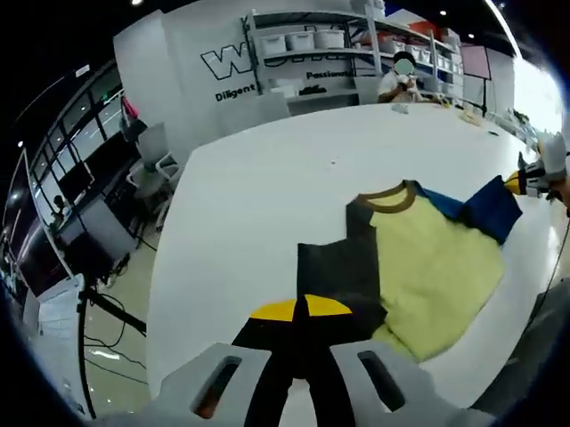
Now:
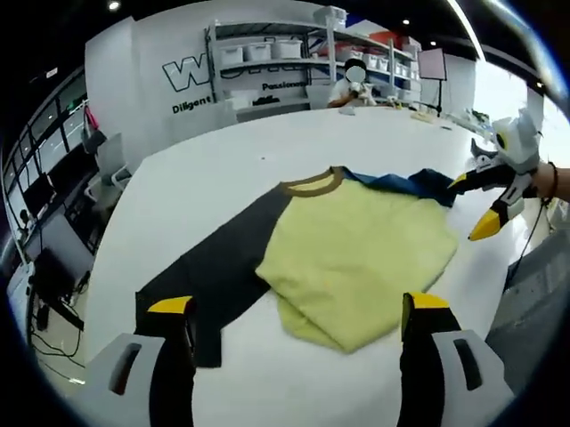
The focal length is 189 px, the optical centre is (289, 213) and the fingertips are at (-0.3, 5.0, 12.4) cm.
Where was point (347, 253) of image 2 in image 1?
[424, 276]
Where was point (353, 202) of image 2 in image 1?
[426, 221]
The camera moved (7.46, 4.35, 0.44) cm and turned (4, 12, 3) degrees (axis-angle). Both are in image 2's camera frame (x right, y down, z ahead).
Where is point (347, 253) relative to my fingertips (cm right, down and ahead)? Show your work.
Same point in image 1: (424, 276)
Lens distortion: too large to triangulate
Estimated depth ≈ 22.8 cm
Right of the camera ≈ 7.4 cm
Down from the camera ≈ 5.2 cm
Offset = (right, down, depth) - fingertips = (7.4, 5.2, 22.8) - (-0.3, 5.0, 12.4) = (7.7, 0.2, 10.4) cm
Between the fingers? no
